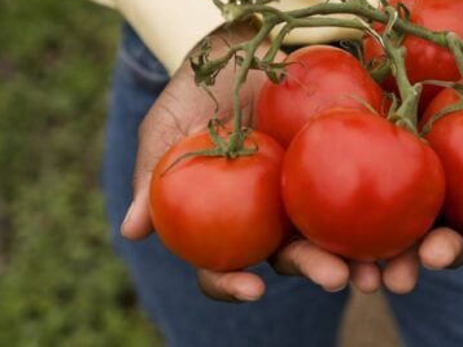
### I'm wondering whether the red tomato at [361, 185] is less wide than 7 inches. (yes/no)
Yes.

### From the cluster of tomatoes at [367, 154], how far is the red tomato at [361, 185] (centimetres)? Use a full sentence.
The cluster of tomatoes at [367, 154] and the red tomato at [361, 185] sit about 1.5 centimetres from each other.

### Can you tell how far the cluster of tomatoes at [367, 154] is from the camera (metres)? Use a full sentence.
The depth of the cluster of tomatoes at [367, 154] is 0.709 metres.

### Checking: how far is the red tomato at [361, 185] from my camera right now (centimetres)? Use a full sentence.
The range from the camera to the red tomato at [361, 185] is 71.3 centimetres.

